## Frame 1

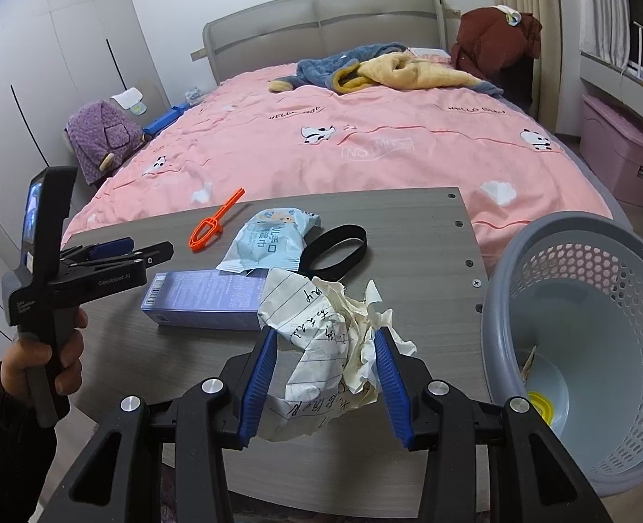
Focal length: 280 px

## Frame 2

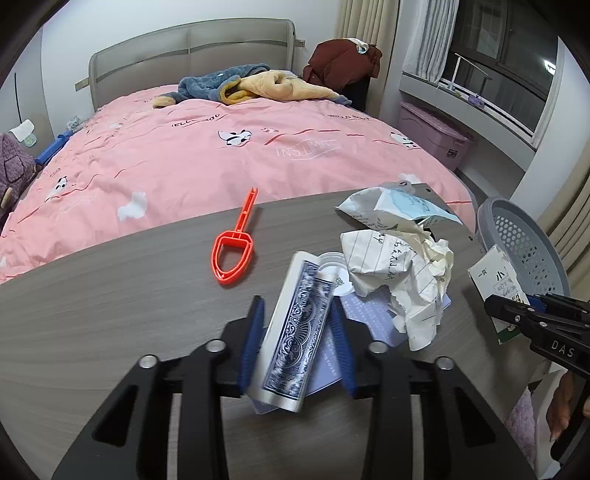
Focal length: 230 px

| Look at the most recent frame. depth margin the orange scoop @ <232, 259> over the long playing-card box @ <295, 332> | 0.081 m |
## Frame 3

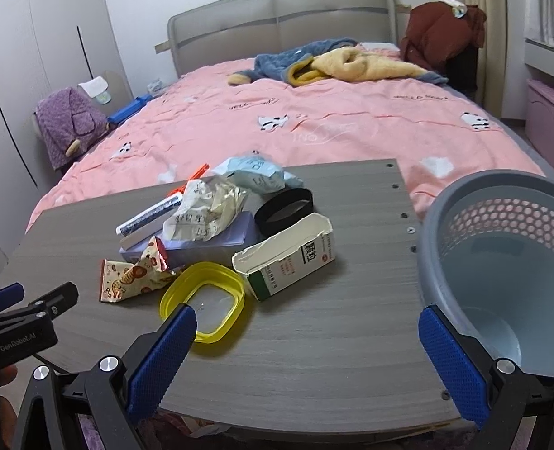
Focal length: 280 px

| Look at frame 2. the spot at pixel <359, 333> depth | 0.086 m |
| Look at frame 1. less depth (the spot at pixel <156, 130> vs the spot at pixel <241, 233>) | the spot at pixel <241, 233> |
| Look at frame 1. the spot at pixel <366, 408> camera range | 0.167 m |
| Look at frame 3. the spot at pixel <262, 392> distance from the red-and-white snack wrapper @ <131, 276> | 0.158 m |
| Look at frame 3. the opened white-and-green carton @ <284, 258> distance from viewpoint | 0.212 m |
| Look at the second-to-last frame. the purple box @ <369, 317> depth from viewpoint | 0.127 m |
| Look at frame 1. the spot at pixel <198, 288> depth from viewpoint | 0.226 m |
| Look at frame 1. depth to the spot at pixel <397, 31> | 1.490 m |
